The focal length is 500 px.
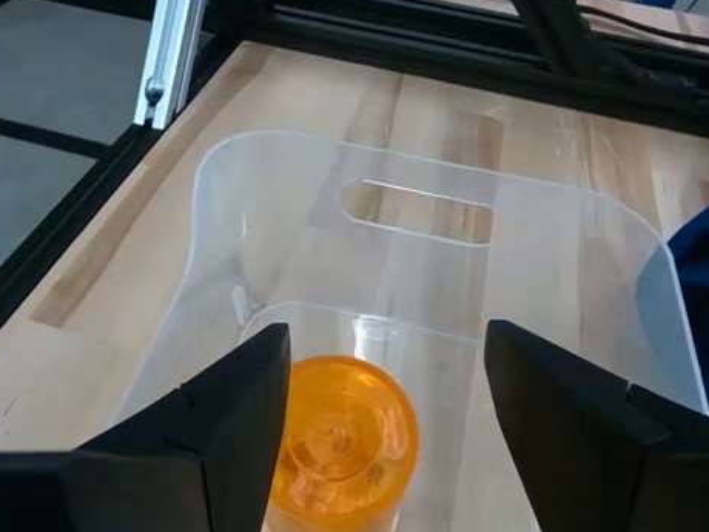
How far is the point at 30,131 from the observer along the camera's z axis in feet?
5.261

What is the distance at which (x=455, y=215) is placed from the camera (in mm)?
259

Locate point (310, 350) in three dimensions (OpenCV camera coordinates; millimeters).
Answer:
(-18, 35, 205)

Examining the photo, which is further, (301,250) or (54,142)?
(54,142)

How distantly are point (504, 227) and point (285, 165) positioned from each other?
0.078 metres

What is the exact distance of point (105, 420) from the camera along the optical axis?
0.596ft

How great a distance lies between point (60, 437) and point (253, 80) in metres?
0.239

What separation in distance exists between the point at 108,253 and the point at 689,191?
311 millimetres

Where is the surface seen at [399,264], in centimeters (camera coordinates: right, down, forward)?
(2.1, -0.1, 23.6)

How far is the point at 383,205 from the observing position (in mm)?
260

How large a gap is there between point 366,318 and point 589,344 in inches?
3.83

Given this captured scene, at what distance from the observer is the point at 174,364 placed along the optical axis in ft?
0.647

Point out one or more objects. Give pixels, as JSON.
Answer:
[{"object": "small clear plastic tub", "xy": [325, 162]}, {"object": "orange round cap", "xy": [332, 443]}]

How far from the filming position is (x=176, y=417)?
0.065 metres

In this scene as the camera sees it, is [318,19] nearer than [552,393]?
No

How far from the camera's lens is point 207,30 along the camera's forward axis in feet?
1.154

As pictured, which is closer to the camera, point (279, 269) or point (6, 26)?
point (279, 269)

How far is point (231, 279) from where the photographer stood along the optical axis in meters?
0.215
